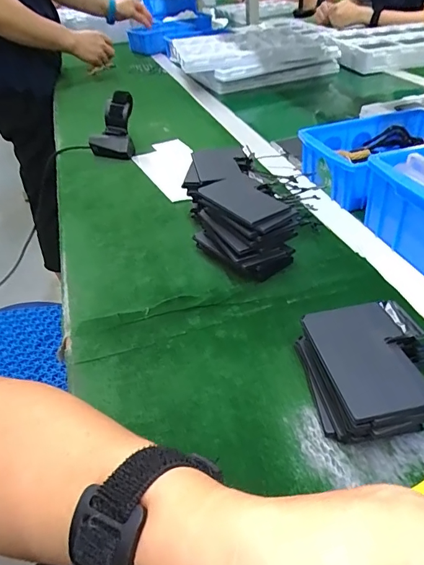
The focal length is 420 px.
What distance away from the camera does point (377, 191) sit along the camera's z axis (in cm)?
43.8

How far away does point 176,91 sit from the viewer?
92.7cm

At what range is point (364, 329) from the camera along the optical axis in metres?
0.287

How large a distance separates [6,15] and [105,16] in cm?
58.0

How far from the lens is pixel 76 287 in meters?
0.425

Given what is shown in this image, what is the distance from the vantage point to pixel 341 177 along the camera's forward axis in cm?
49.7

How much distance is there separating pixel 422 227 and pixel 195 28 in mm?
1471

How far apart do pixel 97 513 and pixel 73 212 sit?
17.80 inches

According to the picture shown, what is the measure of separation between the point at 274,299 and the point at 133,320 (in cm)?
13.1

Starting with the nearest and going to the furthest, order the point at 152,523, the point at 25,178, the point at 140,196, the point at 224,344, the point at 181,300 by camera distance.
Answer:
the point at 152,523 → the point at 224,344 → the point at 181,300 → the point at 140,196 → the point at 25,178

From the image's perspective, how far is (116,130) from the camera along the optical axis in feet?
2.193

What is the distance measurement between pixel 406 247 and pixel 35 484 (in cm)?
37.8

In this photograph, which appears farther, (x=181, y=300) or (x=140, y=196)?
(x=140, y=196)

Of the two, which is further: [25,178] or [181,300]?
[25,178]

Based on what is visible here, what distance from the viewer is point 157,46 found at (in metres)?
1.450

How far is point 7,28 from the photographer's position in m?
0.873

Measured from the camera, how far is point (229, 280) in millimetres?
413

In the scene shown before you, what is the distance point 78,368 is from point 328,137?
45.1cm

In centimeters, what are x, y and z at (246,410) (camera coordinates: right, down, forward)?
(2.4, 9.0, 29.6)

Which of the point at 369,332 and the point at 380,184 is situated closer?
the point at 369,332

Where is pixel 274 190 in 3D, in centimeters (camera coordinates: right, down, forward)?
(6.3, -9.3, 42.3)

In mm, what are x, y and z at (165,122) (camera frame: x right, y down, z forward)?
(-92, -314, 823)

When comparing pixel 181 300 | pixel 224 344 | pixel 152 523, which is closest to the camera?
pixel 152 523
